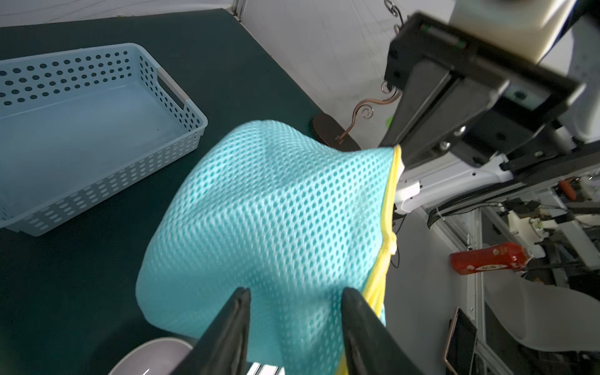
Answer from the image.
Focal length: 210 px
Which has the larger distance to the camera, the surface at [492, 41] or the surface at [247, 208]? the surface at [492, 41]
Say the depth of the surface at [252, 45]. 72 centimetres
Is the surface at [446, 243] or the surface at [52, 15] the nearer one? the surface at [52, 15]
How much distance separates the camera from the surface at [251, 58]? 68 centimetres
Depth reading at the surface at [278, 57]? 80 centimetres
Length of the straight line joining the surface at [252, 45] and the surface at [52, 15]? 47 centimetres
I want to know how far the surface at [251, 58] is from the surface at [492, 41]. 68 centimetres
